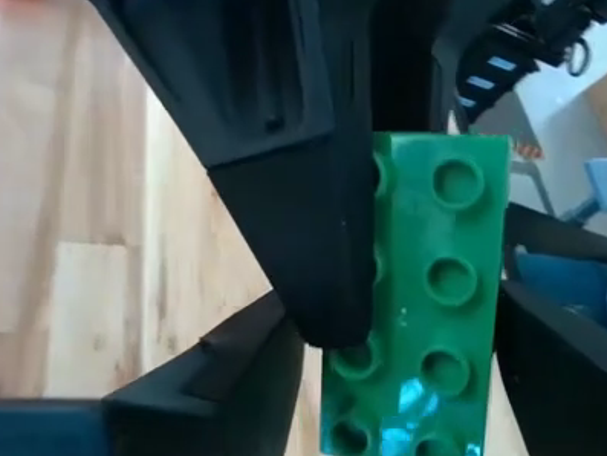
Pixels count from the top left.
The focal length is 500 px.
How far off are the gripper fingertips from the green block (millimetres)? 22 mm
